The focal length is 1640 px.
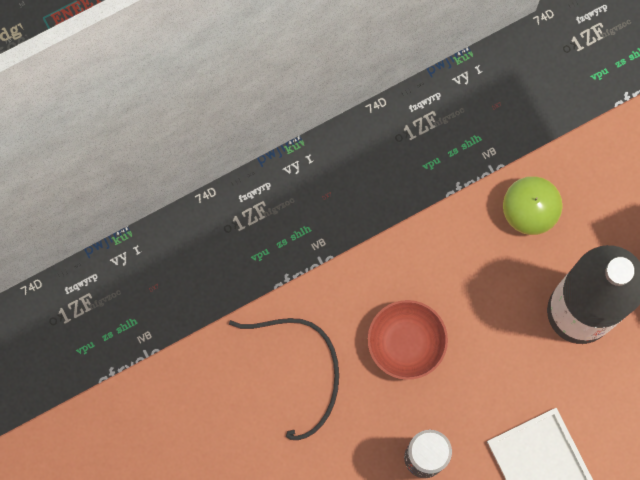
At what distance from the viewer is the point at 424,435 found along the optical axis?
1.998m

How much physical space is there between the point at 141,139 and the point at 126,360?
0.550m

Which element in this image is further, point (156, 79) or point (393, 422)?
point (156, 79)

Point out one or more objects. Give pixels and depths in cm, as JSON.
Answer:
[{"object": "can", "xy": [428, 454], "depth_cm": 199.3}, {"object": "bottle", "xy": [595, 294], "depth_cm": 190.1}]

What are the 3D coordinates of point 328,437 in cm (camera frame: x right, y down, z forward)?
(1.1, 25.7, 213.2)

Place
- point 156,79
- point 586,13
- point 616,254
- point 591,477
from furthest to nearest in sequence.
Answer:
point 586,13
point 156,79
point 591,477
point 616,254

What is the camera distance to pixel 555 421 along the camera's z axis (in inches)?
83.86

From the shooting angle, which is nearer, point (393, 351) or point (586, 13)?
point (393, 351)

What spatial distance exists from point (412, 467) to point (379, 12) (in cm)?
82.9

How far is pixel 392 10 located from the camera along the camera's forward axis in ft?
8.487

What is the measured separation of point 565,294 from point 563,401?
207mm

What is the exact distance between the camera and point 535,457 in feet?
6.960

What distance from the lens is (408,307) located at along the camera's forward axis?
7.032ft

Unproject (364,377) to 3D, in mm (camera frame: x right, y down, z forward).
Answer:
(58, 180, 2146)

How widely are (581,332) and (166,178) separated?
0.993 metres

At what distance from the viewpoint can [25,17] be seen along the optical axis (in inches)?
120.62

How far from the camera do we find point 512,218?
2.133 metres

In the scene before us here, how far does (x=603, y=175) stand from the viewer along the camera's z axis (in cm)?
219.5
